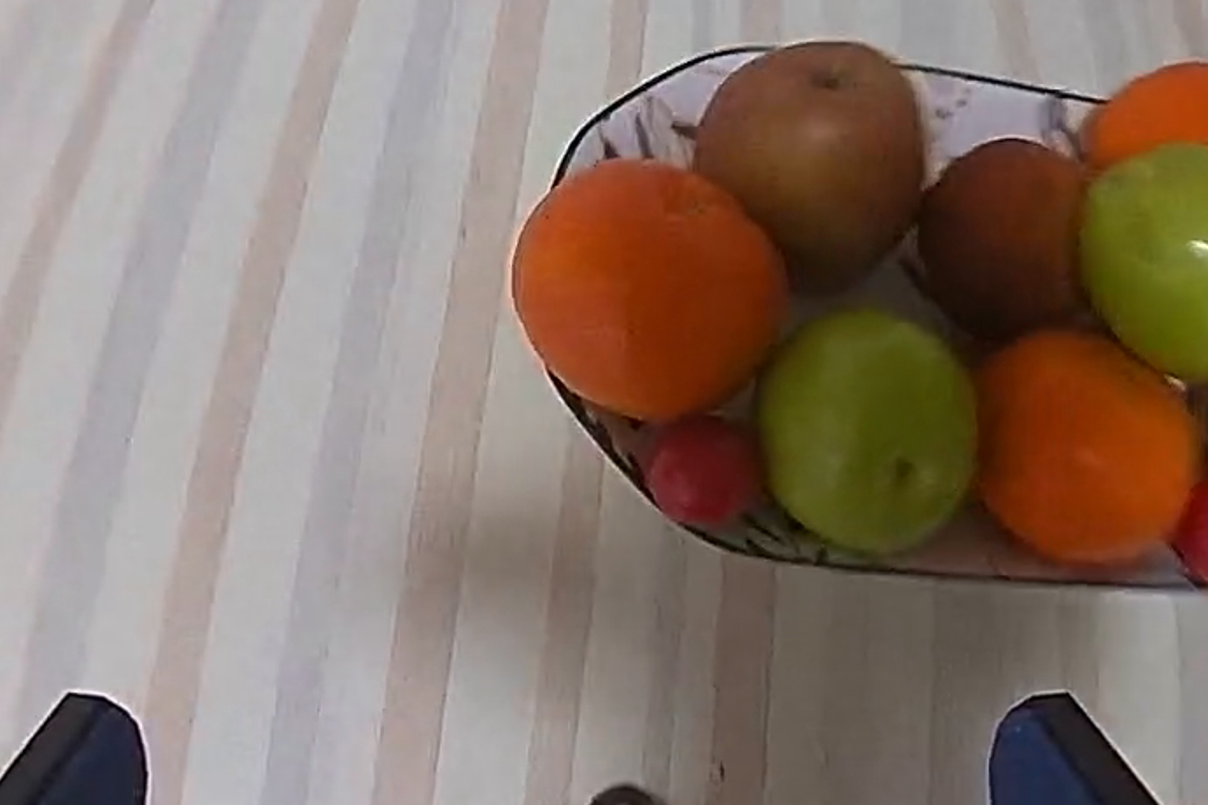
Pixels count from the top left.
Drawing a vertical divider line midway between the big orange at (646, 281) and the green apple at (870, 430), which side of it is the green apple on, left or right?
Right.
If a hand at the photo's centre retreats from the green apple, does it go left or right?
Left.
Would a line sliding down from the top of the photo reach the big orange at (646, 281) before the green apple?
Yes.
